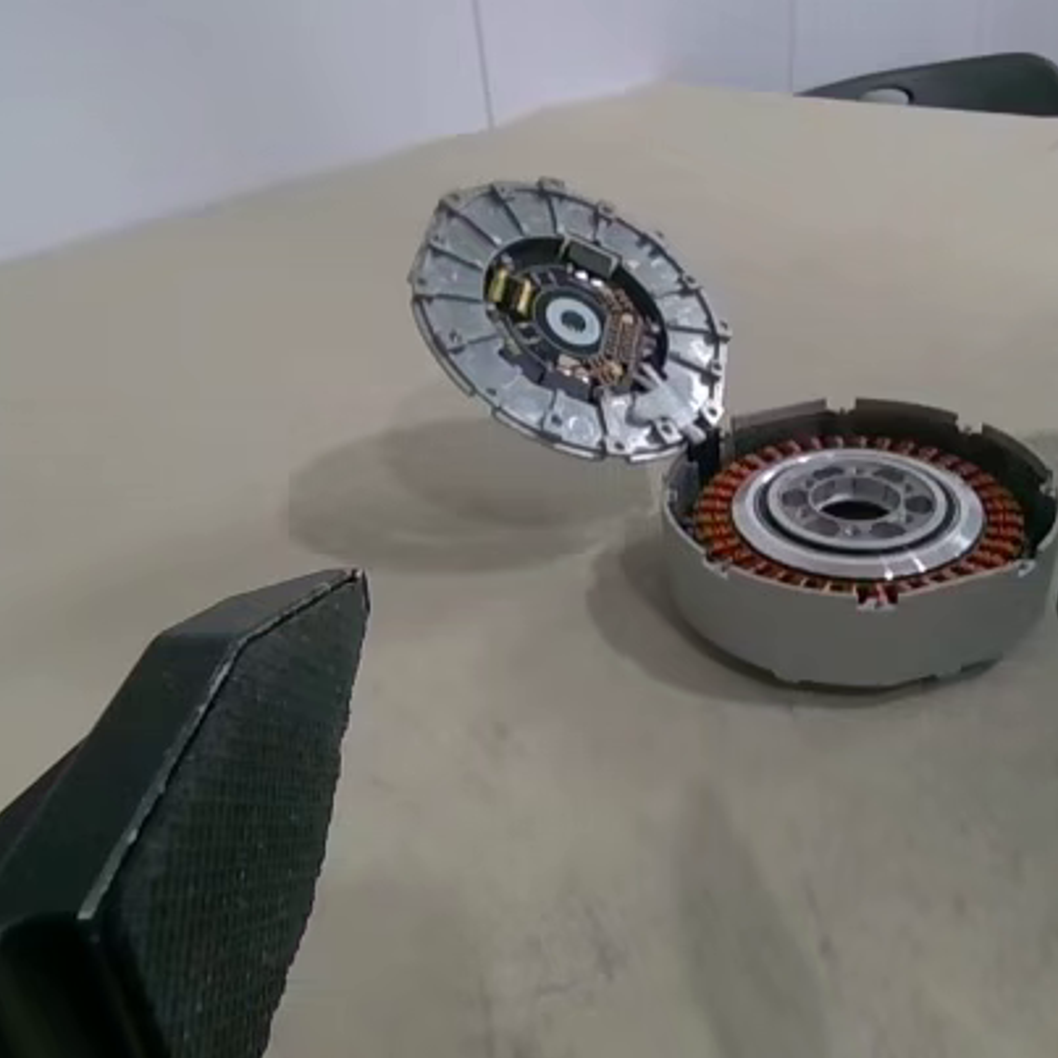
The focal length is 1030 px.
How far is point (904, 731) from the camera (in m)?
0.212
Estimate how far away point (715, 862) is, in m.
0.190
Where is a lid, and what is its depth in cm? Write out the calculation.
Location: (557, 308)
Opposite edges: (423, 247), (721, 396)
Size in the image = √((721 - 423)² + (396 - 247)²) = 333 px
Physical size ≈ 8.6 cm
Depth = focal length · physical size / size in the image = 1030 · 8.6 / 333 = 26.6 cm
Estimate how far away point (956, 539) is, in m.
0.226
